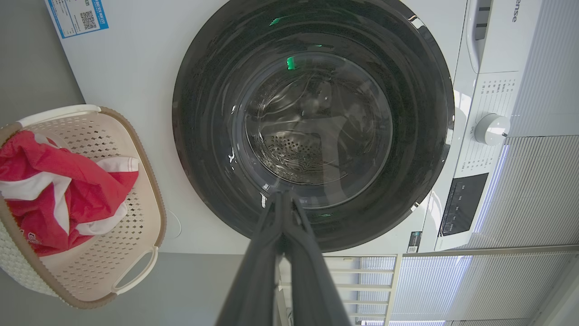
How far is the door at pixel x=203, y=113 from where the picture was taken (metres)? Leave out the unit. 0.354
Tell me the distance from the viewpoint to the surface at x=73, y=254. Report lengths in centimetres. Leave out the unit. 35.4
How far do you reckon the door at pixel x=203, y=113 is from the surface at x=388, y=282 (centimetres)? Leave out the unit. 183.3
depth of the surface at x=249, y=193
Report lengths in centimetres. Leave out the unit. 42.4
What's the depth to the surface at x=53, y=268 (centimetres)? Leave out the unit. 32.0
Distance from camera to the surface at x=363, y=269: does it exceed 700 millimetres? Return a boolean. True
